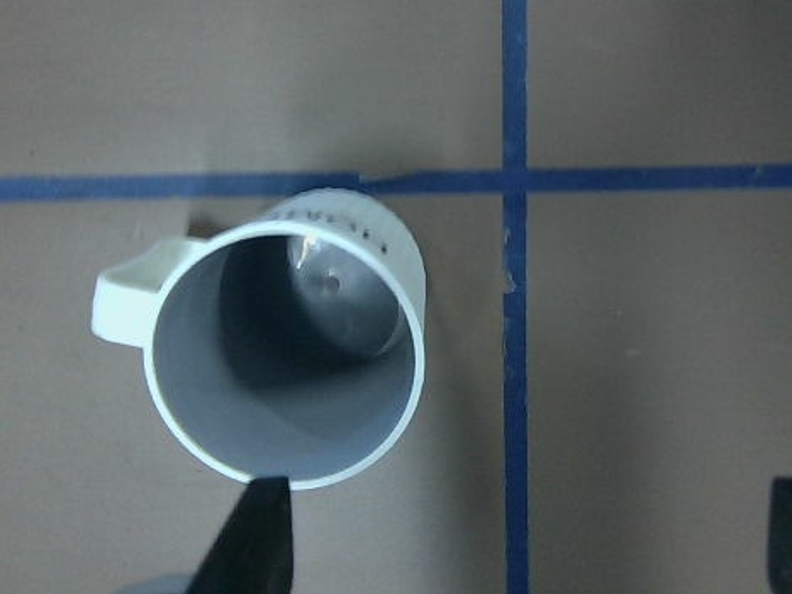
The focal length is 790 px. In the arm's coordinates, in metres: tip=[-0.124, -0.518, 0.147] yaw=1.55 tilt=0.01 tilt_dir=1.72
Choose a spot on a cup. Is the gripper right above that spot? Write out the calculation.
Cup: pixel (277, 330)
Spot straight below the gripper: (492, 306)
Error right in the picture ≈ -0.090 m
Error up in the picture ≈ -0.007 m
Picture right, in the arm's axes = (cos(yaw), sin(yaw)) = (cos(1.55), sin(1.55)) = (0.021, 1.000)
Picture up, in the arm's axes = (-sin(yaw), cos(yaw)) = (-1.000, 0.021)
Move = error right × picture right + error up × picture up = -0.090 × (0.021, 1.000) + (-0.007) × (-1.000, 0.021) = (0.005, -0.090) m
Target = tip + move = (-0.124, -0.518) + (0.005, -0.090) = (-0.119, -0.608) m
Length of the move = √(0.005² + (-0.090)²) = 0.090 m
Lined up (within 0.02 m)? 0.090 ≥ 0.02, so no
